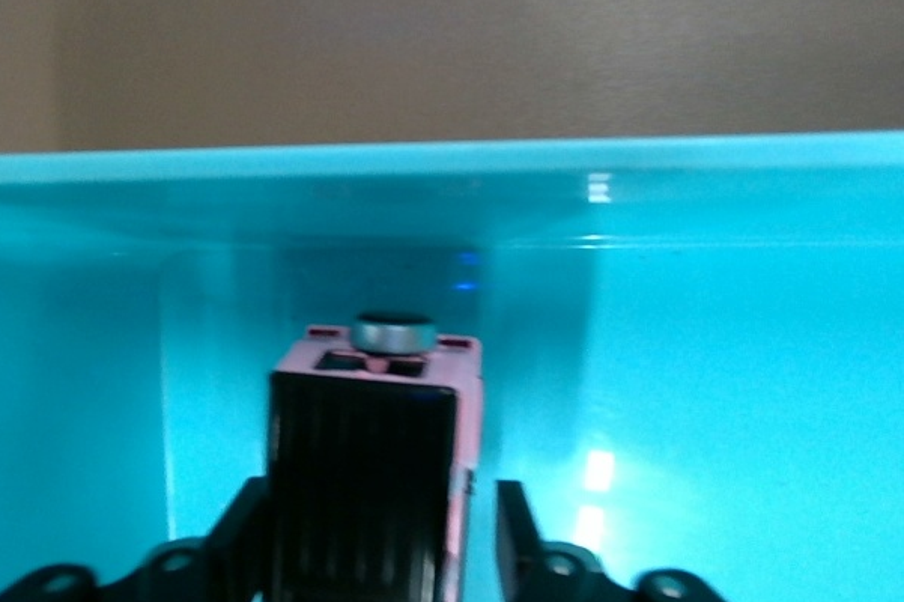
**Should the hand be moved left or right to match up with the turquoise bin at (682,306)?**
right

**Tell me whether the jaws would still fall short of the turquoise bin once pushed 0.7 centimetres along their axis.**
yes

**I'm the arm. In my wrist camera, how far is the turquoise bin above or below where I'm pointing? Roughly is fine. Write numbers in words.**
six centimetres up

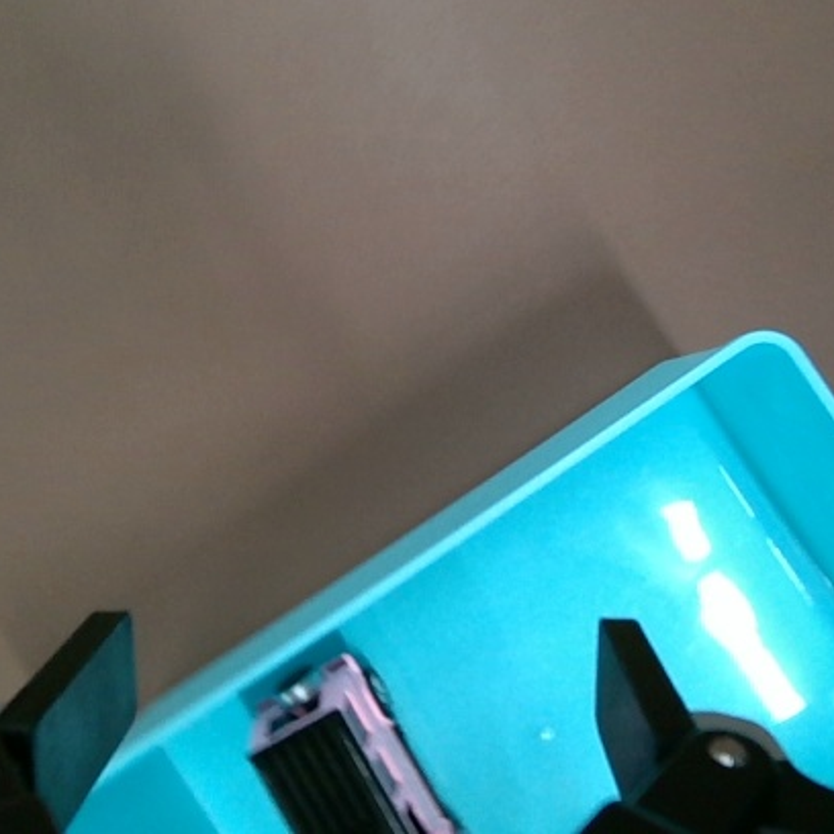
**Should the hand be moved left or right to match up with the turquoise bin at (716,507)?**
right

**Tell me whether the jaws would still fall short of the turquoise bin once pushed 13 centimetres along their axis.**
yes

